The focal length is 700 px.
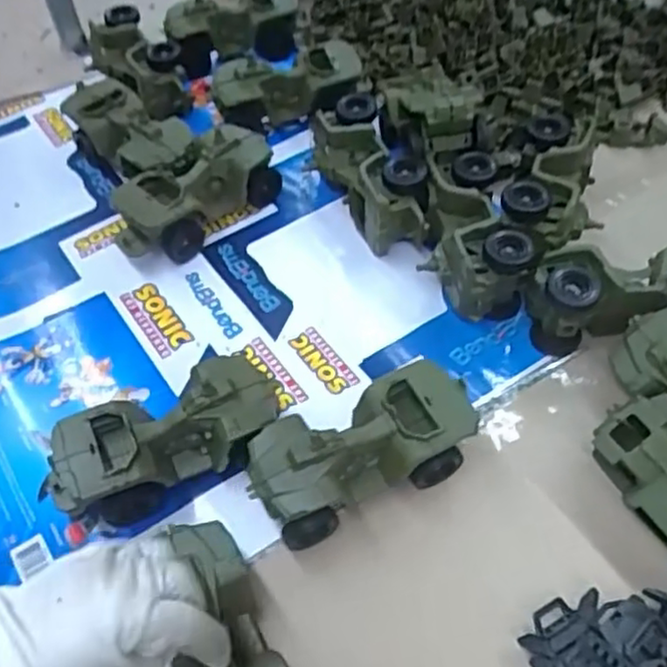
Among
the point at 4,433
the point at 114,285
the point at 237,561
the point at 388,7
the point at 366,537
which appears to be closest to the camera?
the point at 237,561

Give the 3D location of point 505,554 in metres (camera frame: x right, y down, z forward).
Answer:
(0.130, 0.168, 0.531)

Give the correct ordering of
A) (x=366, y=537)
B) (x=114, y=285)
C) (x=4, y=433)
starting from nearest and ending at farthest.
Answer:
1. (x=366, y=537)
2. (x=4, y=433)
3. (x=114, y=285)

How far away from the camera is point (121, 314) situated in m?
0.695

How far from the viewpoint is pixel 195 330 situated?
67.2 cm

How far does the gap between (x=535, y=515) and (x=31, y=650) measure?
37.6 centimetres

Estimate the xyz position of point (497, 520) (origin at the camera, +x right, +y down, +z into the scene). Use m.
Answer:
(0.129, 0.147, 0.550)

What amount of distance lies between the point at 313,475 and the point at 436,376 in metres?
0.129

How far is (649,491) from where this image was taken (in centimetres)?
51.8

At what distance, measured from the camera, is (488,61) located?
2.838 ft

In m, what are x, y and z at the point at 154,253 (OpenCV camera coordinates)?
(-0.184, -0.081, 0.718)

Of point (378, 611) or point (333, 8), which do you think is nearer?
point (378, 611)

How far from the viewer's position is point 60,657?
33.3cm

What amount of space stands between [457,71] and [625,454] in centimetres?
53.4

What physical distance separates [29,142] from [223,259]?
342 mm

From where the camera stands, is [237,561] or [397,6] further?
[397,6]

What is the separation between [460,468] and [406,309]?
176 millimetres

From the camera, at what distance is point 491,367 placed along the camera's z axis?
0.658 metres

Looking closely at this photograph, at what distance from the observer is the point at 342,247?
747mm

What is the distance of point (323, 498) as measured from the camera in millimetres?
497

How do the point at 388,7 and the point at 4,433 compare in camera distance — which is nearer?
the point at 4,433

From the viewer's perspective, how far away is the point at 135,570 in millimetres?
369

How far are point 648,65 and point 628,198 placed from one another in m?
0.215
